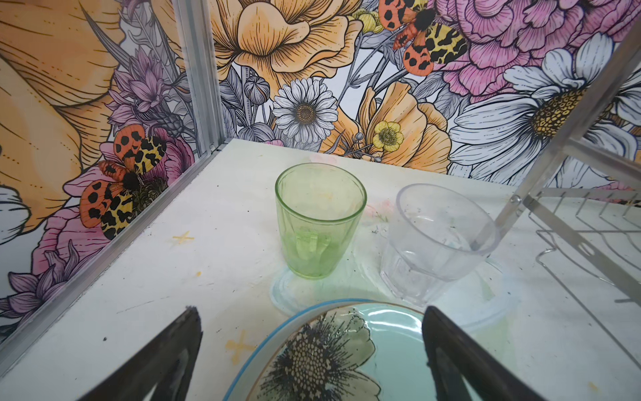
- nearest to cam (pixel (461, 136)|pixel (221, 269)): pixel (221, 269)
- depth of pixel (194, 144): 44.9 centimeters
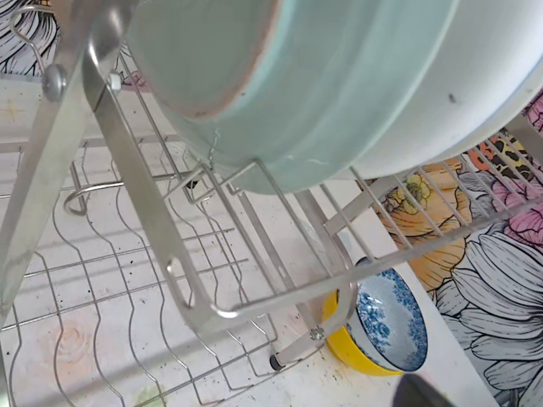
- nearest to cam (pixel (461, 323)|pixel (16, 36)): pixel (16, 36)
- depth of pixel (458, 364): 72.9 centimeters
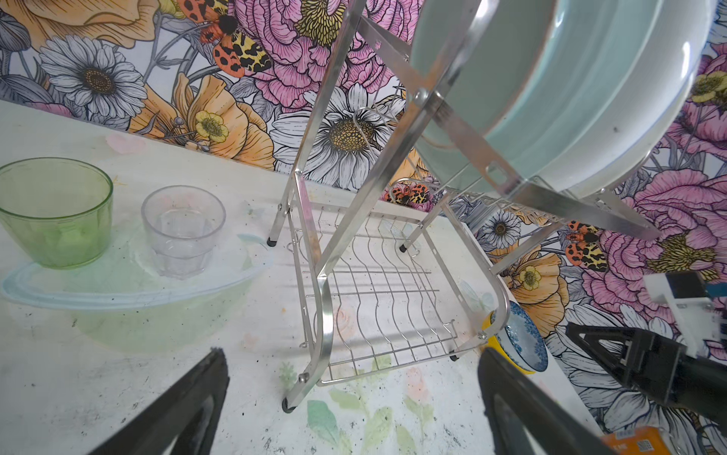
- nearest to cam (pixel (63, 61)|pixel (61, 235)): pixel (61, 235)
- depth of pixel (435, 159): 22.4 centimeters
